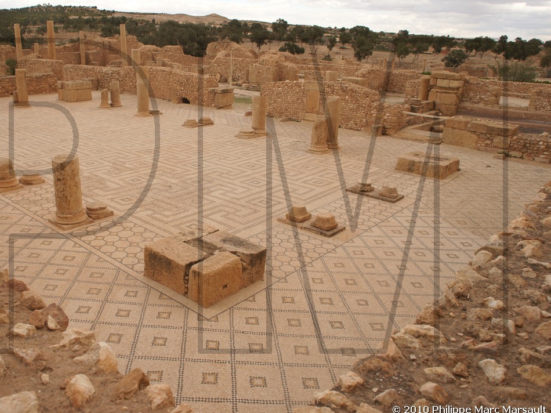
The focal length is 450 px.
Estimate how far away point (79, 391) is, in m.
2.08
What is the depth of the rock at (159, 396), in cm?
213.4
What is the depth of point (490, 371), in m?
2.67
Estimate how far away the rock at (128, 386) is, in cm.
219.6
